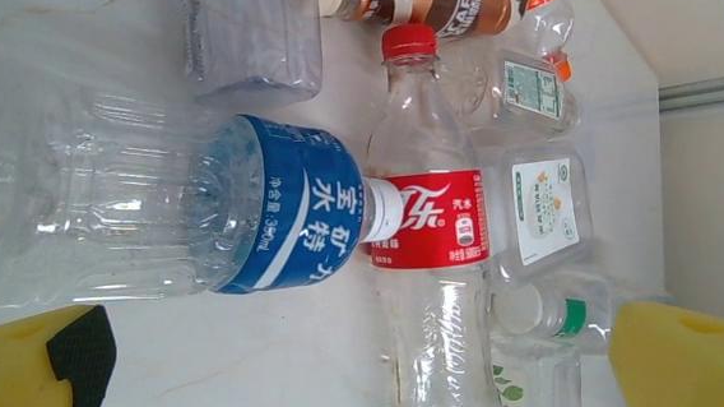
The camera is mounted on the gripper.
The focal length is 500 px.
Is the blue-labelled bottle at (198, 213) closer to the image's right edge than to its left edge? no
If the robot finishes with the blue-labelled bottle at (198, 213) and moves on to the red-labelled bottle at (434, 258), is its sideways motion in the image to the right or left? right
